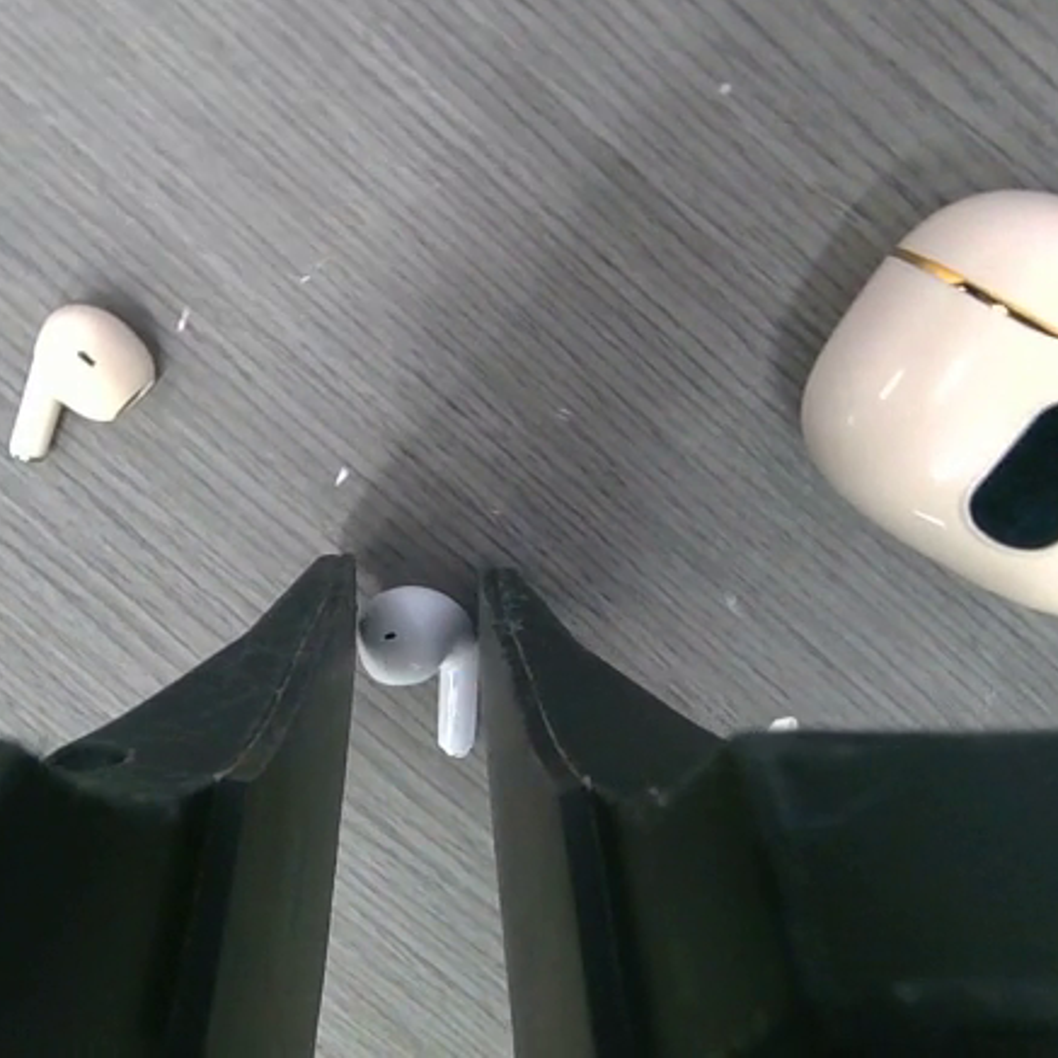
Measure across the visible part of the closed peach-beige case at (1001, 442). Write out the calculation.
Physical size ≈ 4.9 cm
Edge pixels: (1001, 192), (1001, 596)
Apparent size = 596 − 192 = 404 px
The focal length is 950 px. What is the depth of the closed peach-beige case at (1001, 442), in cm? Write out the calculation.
Depth = focal length × physical size ÷ apparent size = 950 × 4.9 ÷ 404 = 11.5 cm
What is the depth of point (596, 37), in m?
0.12
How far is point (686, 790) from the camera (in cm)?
4.1
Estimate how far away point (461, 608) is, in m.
0.15
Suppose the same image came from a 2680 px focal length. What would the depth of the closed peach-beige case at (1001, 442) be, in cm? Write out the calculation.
Depth = focal length × physical size ÷ apparent size = 2680 × 4.9 ÷ 404 = 32.5 cm
